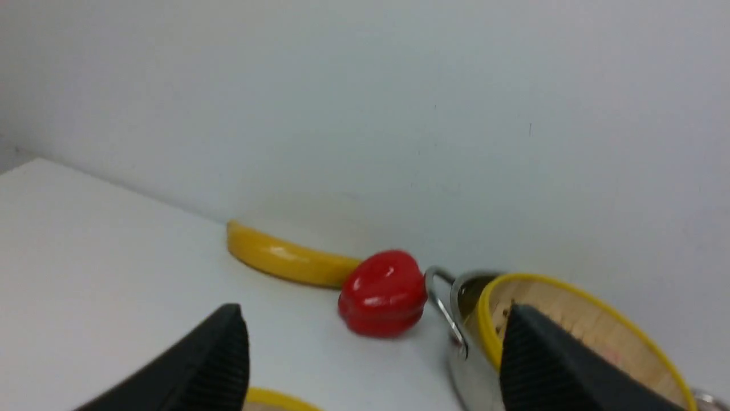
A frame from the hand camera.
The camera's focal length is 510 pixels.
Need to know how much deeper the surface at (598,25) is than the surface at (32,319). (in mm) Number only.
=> 155
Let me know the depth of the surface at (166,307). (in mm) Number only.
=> 404
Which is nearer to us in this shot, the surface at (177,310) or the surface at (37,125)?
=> surface at (177,310)
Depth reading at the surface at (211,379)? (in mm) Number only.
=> 93
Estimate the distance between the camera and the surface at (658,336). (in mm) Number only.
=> 636
